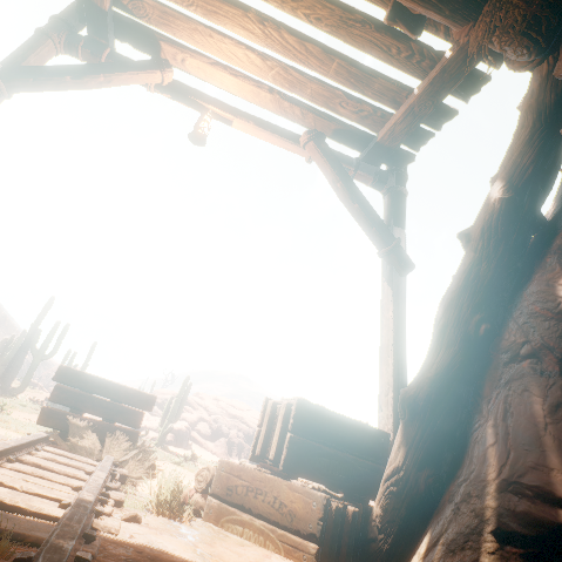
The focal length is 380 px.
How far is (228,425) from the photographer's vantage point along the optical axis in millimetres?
31129

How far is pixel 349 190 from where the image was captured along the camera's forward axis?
181 inches

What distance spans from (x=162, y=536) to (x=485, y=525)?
187 centimetres

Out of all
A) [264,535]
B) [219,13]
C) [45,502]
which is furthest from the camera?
[219,13]

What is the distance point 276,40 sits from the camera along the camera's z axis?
3.93 m

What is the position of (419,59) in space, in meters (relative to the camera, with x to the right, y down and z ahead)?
(1.42, -2.30, 3.77)

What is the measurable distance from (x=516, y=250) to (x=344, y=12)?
108 inches

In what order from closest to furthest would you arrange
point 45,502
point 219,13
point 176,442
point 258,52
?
point 45,502, point 219,13, point 258,52, point 176,442

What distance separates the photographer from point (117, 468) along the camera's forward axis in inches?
155

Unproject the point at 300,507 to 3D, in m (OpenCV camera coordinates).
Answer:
(0.13, 1.60, 2.83)

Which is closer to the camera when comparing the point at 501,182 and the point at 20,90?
the point at 501,182

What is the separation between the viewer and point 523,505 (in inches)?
86.3

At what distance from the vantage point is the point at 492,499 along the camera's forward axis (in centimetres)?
235

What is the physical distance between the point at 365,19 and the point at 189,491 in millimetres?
4899

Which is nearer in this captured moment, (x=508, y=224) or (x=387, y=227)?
(x=508, y=224)

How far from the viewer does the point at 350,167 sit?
196 inches

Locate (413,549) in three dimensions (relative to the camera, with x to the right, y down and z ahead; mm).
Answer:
(958, 1949, 2975)

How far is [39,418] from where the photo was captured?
4117mm

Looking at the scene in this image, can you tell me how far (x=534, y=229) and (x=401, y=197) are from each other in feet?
7.10

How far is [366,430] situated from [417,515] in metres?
0.80

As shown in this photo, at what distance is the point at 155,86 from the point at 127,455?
438 cm

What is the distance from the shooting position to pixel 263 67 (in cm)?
427

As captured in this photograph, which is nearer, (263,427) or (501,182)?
(501,182)
